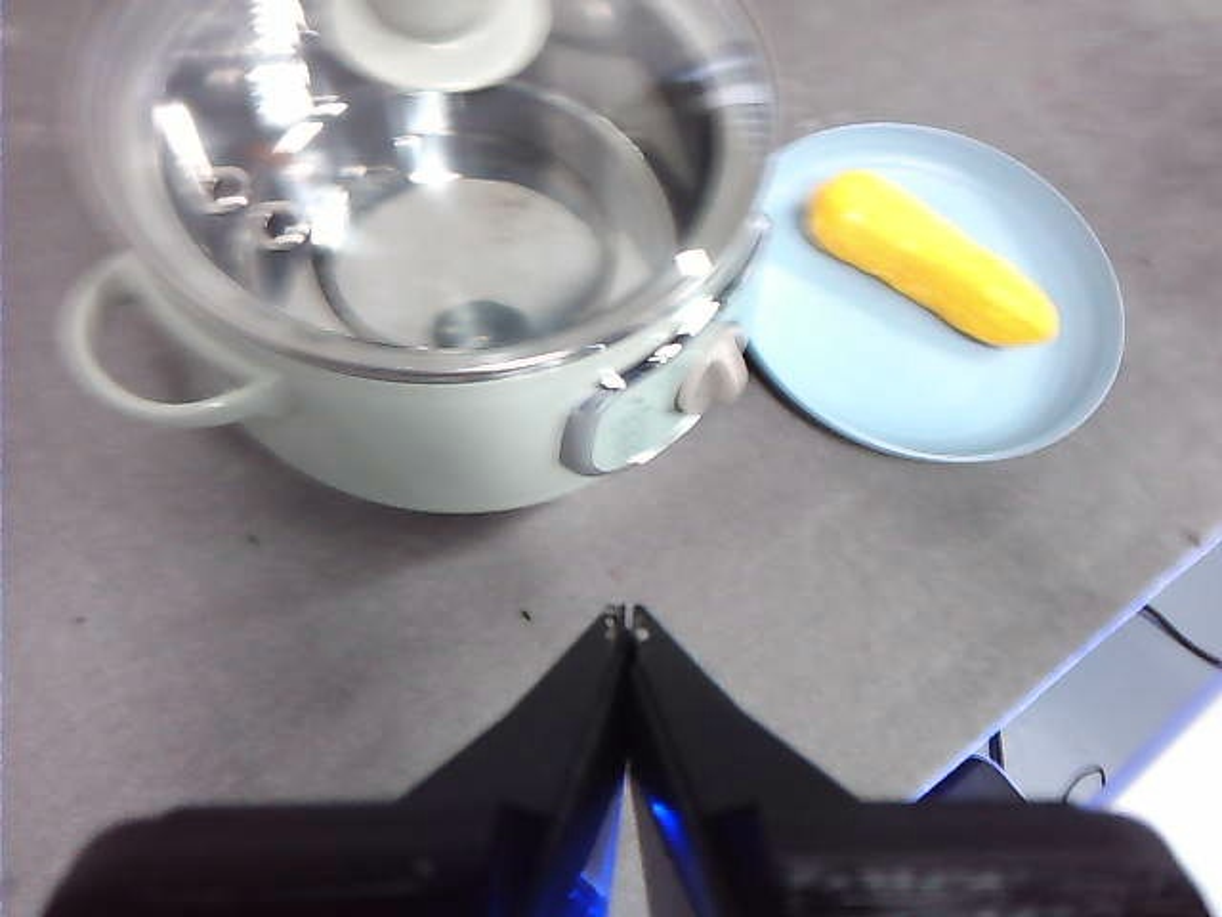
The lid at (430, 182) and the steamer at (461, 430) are 17 cm apart.
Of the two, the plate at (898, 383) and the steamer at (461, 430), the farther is the plate.
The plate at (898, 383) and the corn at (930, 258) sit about 6 cm from each other.
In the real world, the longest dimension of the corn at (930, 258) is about 14 cm.
